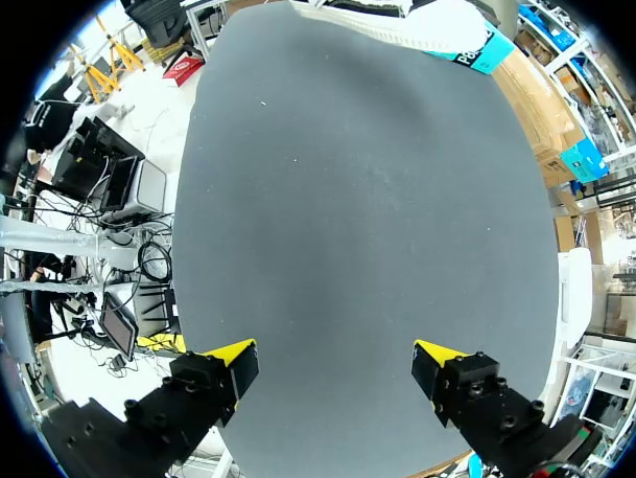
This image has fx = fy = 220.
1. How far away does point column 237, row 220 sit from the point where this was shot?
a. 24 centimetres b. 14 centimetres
a.
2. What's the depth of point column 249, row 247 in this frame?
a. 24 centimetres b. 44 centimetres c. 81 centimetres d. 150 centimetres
a.
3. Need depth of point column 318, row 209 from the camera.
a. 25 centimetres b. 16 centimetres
a.
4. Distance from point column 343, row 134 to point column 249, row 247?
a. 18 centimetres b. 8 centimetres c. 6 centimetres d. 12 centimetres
a.
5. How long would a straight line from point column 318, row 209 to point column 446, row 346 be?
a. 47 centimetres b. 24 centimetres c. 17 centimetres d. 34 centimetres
b.
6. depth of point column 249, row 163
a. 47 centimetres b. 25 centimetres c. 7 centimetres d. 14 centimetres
b.
